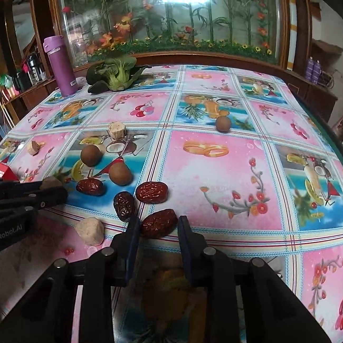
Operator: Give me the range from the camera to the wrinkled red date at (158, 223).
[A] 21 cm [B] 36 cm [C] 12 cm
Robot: C
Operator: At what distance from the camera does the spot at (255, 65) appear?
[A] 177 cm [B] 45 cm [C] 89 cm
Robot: C
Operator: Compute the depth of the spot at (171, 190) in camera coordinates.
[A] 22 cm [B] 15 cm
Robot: B
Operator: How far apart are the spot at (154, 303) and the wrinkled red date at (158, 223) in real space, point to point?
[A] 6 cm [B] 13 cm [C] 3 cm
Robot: A
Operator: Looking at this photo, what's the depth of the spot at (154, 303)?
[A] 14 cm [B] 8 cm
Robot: B
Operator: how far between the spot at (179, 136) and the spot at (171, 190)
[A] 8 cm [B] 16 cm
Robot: A
